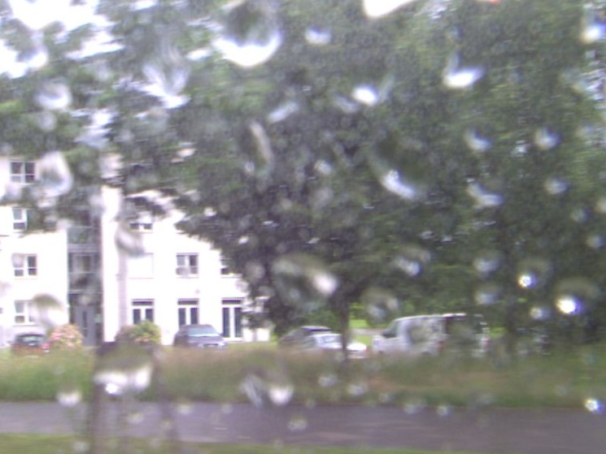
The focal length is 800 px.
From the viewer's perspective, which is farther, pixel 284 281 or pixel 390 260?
pixel 284 281

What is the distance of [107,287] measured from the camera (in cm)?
4797

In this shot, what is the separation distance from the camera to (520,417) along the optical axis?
461 inches

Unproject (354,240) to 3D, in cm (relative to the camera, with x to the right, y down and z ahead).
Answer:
(90, 26, 1494)

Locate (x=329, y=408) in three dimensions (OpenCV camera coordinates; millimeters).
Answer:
(412, 2804, 12840)

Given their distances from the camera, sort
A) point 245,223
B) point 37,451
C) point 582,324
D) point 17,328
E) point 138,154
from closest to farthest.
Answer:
point 138,154 → point 37,451 → point 245,223 → point 582,324 → point 17,328

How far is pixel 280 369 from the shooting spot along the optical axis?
16.9 m

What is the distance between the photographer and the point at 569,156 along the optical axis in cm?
1792

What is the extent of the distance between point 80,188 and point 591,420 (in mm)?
7844

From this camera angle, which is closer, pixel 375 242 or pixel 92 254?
pixel 375 242

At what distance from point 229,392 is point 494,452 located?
601 centimetres

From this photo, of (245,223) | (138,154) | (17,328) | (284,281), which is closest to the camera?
(138,154)

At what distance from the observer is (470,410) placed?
1222 cm

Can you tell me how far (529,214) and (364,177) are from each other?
725 centimetres

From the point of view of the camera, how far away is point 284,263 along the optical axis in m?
15.6

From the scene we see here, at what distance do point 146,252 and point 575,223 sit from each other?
114 feet

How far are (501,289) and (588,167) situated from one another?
10.8 feet

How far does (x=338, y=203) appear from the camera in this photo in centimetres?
1384

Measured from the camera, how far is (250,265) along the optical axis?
50.0 ft

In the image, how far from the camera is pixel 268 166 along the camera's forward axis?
13971 mm

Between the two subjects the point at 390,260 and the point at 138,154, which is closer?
the point at 138,154

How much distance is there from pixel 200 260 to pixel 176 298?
2787mm

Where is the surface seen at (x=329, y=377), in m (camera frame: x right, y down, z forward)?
(0.51, 2.82, 15.65)
